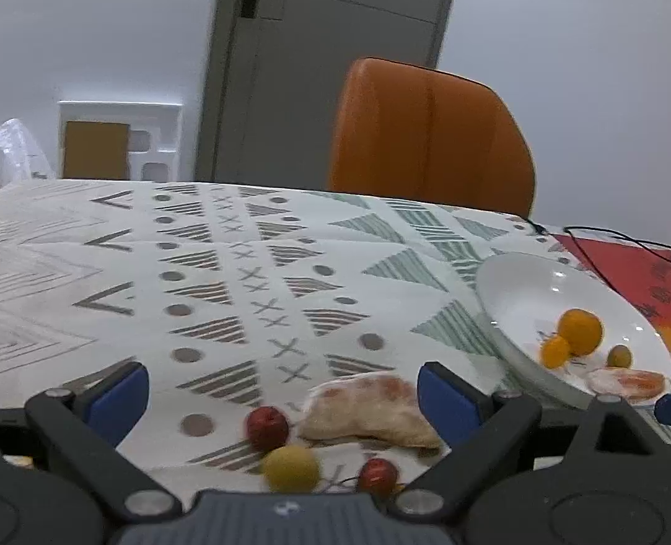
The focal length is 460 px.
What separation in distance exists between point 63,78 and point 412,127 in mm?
1272

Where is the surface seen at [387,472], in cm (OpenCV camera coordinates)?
(2.7, 9.8, 21.0)

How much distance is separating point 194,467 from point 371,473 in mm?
87

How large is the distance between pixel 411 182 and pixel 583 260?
376mm

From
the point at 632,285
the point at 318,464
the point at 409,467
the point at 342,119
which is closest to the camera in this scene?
the point at 318,464

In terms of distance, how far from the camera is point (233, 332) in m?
0.29

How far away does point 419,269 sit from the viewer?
43.0 centimetres

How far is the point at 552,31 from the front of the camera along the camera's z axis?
1.13 meters

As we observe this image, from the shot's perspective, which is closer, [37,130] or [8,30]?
[8,30]

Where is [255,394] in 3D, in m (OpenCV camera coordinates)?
(-0.045, 0.070, 0.257)

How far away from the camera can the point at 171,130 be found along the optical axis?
5.050 feet

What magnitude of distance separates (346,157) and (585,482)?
683 millimetres

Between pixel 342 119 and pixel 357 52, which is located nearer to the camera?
pixel 342 119

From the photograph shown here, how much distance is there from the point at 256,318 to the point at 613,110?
1.11 metres

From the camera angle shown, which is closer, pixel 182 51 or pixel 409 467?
pixel 409 467

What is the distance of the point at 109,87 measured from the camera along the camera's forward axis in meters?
1.39

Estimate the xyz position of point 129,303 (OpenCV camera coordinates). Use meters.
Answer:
(-0.141, 0.022, 0.294)

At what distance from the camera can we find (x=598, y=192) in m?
1.05

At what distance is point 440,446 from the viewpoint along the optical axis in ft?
0.84

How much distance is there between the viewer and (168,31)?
1363 millimetres

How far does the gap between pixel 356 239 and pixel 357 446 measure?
243 millimetres

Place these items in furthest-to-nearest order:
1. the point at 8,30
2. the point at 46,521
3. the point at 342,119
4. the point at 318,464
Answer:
the point at 8,30
the point at 342,119
the point at 318,464
the point at 46,521

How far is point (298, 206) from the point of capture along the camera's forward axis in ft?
1.62
